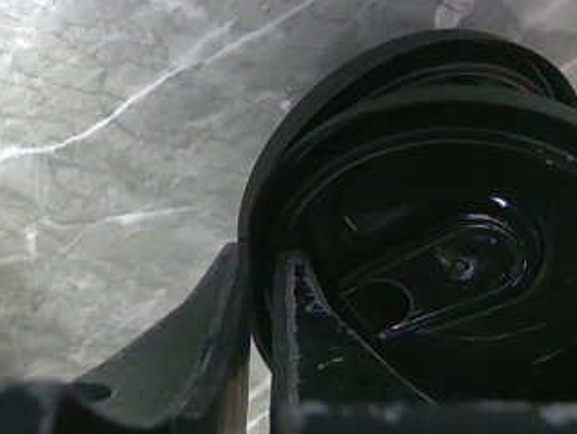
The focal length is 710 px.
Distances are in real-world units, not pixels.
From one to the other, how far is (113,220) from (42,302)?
4.1 cm

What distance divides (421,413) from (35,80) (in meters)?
0.16

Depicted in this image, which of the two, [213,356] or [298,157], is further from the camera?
[298,157]

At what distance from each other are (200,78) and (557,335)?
10.6 centimetres

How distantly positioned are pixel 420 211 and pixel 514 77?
0.125 ft

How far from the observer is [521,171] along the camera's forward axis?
0.480 ft

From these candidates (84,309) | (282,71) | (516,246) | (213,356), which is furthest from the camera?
(84,309)

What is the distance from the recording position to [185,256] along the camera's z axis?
0.713ft

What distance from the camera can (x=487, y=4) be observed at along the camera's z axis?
174 millimetres

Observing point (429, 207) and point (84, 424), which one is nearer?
point (84, 424)

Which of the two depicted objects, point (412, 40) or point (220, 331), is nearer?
point (220, 331)

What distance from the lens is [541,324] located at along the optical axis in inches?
6.47

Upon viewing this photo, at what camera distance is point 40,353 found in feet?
0.78

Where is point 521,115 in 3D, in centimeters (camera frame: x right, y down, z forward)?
(4.5, -2.0, 13.6)

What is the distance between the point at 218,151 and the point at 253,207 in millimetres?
52

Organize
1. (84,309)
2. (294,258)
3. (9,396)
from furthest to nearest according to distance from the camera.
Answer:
(84,309)
(294,258)
(9,396)

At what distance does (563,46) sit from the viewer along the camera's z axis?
18.4 centimetres

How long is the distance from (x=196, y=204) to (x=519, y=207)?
9.2cm

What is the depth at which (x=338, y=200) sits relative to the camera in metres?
0.15

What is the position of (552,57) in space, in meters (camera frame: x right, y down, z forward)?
(0.070, -0.043, 0.186)

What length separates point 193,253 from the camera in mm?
217

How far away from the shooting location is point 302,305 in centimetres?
10.7

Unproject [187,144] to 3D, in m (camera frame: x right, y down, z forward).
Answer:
(-0.027, -0.020, 0.191)
